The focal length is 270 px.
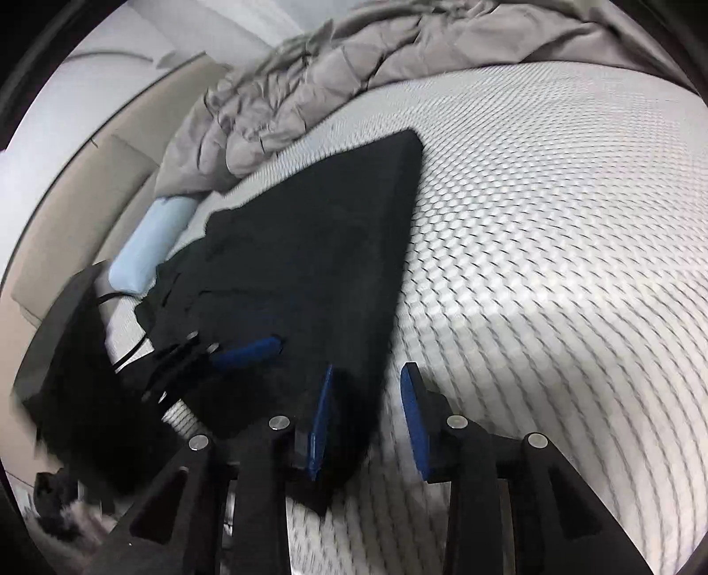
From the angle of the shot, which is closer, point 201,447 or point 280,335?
point 201,447

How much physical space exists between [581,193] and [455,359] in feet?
0.513

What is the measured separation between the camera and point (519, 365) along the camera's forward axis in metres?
0.115

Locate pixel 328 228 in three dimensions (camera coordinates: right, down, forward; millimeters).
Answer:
(-31, -63, 226)

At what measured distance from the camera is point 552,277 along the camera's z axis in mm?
127

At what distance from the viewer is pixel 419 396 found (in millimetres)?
87

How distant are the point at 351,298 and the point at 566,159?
0.706ft

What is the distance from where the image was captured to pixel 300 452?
0.224 ft

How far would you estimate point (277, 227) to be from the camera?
0.273 m

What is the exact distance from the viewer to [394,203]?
0.663 ft

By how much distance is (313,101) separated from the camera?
503mm

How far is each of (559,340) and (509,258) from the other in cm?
6.2

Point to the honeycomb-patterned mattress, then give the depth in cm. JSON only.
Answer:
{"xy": [553, 266], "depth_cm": 12.9}

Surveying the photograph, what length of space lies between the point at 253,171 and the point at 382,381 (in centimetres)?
65.2

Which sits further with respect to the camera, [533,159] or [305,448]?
[533,159]

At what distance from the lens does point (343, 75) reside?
46.6 centimetres

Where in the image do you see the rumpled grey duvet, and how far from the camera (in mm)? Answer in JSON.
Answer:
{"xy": [354, 75], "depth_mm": 467}

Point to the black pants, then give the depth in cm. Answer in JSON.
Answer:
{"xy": [310, 248], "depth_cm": 22.7}

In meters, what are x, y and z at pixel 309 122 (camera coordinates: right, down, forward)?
(-0.131, -0.426, 0.532)

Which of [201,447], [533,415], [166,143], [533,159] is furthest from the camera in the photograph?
[166,143]
